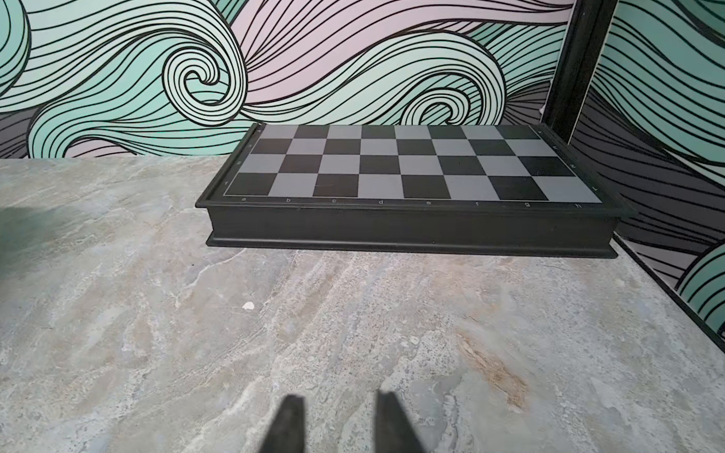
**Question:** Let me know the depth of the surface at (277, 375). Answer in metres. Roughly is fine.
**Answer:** Looks like 0.21 metres.

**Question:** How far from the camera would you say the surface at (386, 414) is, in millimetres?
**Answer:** Approximately 88 millimetres.

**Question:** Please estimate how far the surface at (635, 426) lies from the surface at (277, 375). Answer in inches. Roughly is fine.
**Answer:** Close to 8 inches.

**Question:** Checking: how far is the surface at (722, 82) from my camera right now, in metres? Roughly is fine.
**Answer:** Looks like 0.30 metres.

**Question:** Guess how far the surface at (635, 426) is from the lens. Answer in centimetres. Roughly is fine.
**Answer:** 21 centimetres.

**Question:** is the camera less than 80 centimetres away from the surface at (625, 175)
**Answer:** Yes.

